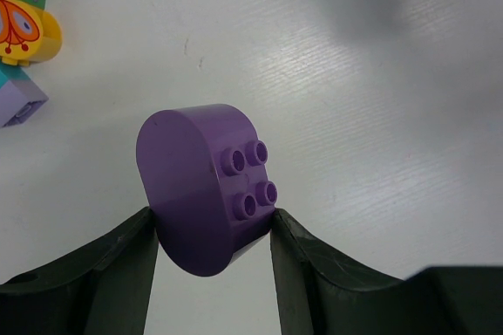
Find the true width of the rounded purple brick @ x=201, y=155. Give it in cm. Return JSON. Answer: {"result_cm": 4.8}
Which one is less deep in the scene, the rounded purple brick @ x=201, y=155 or the lilac brick @ x=17, y=100? Return JSON. Answer: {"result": "rounded purple brick"}
Estimate, in the real 3D scene, the distance from the lilac brick @ x=17, y=100 to the rounded purple brick @ x=201, y=155. Give it in cm. Return JSON. Answer: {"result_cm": 19.3}
